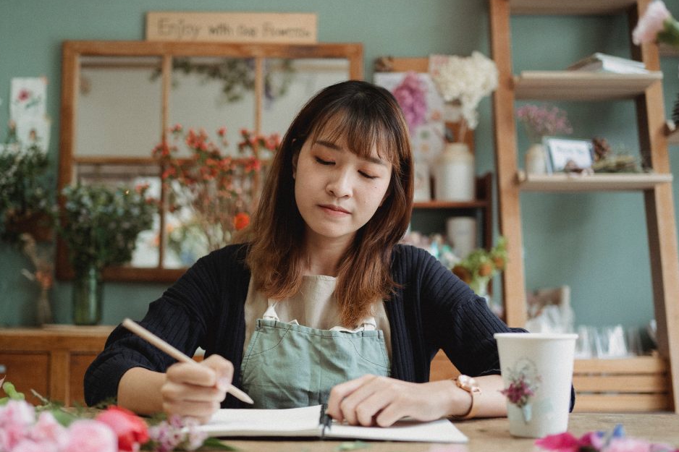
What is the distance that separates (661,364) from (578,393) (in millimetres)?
367

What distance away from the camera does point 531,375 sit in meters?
0.89

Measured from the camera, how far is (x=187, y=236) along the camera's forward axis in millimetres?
2948

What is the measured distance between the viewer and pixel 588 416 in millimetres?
1120

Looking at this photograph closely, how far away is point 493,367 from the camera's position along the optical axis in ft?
4.27

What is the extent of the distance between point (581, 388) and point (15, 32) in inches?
113

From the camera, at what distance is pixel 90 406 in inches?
47.4

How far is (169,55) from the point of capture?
301 centimetres

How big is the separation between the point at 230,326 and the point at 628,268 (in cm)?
215

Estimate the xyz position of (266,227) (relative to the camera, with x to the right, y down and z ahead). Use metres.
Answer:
(-0.17, 0.00, 1.57)

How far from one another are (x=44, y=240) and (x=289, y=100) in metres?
1.25

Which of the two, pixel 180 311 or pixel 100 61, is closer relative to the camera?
pixel 180 311

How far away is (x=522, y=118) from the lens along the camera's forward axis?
9.32 feet

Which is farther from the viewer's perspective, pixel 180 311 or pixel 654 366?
pixel 654 366

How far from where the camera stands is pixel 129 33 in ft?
10.0

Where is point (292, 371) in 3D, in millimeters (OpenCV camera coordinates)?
(-96, 293, 1353)

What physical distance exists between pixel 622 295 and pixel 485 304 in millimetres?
1810

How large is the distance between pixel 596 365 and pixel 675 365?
0.31 metres

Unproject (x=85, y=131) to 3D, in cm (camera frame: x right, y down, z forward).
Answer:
(-114, -43, 300)

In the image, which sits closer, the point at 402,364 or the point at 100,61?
the point at 402,364

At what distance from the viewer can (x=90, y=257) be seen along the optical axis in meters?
2.71
